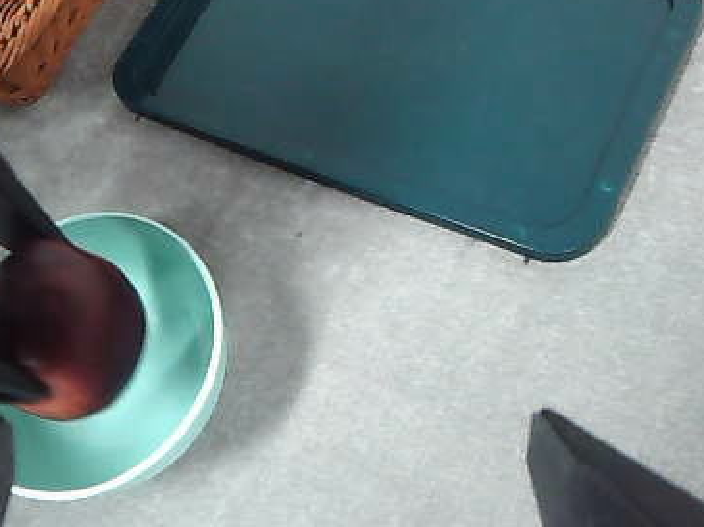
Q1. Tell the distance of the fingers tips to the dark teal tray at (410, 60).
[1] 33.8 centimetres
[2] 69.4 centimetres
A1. [1]

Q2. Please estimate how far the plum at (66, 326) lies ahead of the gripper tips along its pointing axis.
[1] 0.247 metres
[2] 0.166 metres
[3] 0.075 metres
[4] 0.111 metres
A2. [2]

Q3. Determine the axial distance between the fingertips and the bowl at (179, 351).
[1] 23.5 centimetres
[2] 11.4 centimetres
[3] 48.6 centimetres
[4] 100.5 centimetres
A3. [1]

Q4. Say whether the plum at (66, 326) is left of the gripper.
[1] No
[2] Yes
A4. [2]

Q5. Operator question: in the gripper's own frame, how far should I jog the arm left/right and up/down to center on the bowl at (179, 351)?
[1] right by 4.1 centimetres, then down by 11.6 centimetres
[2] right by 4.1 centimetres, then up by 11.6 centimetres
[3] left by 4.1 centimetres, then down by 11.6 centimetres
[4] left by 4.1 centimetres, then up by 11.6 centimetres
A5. [3]

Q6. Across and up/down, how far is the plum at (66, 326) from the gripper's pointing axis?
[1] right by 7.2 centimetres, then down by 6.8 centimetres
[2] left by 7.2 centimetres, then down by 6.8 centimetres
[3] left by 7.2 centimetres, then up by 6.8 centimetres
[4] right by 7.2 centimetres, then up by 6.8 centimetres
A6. [2]

